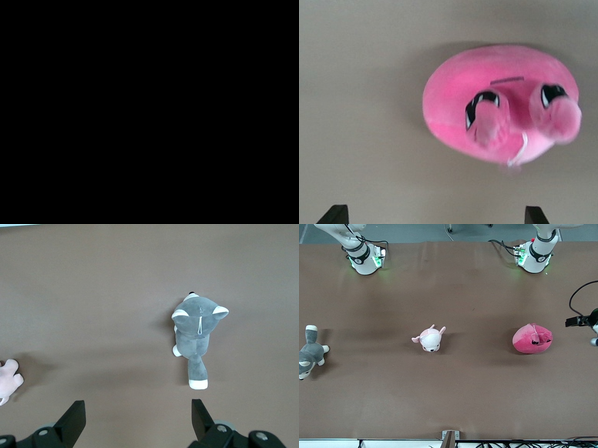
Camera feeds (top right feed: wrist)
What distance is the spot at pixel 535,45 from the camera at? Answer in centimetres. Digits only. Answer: 42.0
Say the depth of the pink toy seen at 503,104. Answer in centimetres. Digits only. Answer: 26.9
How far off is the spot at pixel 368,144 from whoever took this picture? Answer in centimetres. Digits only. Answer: 48.7
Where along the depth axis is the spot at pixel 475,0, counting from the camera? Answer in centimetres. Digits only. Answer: 39.6
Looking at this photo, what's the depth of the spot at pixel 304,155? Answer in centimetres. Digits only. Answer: 49.6
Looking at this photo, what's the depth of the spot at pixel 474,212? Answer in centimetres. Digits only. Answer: 54.5
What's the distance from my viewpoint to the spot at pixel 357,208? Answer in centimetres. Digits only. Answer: 54.1
